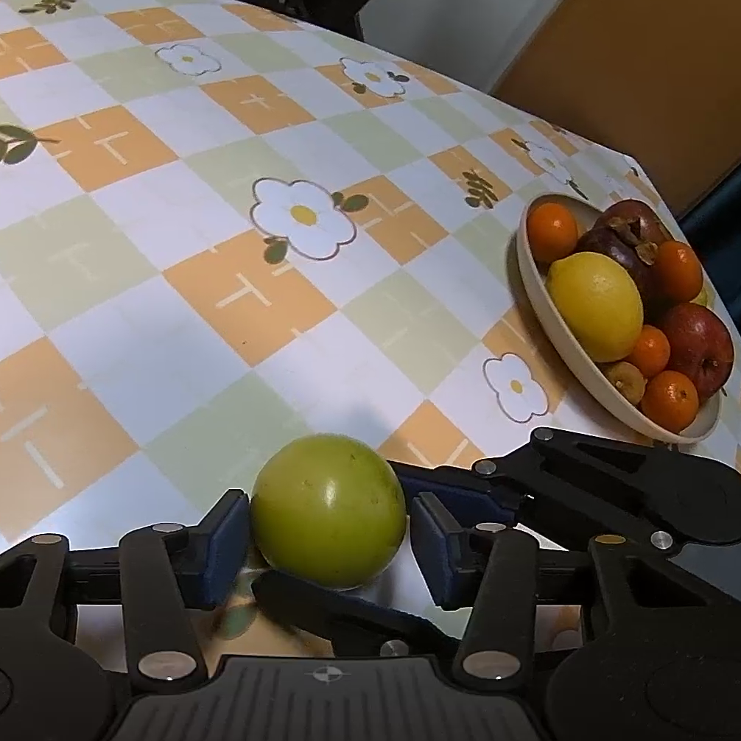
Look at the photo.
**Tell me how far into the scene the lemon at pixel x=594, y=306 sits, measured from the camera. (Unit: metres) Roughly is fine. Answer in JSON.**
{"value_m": 0.25}

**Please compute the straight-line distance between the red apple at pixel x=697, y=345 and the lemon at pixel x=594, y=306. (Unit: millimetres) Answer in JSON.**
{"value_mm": 98}

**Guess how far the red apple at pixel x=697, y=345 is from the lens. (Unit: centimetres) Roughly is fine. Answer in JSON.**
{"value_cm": 28}

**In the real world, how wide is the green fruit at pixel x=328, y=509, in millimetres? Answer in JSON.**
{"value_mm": 43}

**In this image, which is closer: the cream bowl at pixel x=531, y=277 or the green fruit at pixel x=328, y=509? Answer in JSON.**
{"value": "green fruit"}

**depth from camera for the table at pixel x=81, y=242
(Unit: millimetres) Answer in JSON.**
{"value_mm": 198}

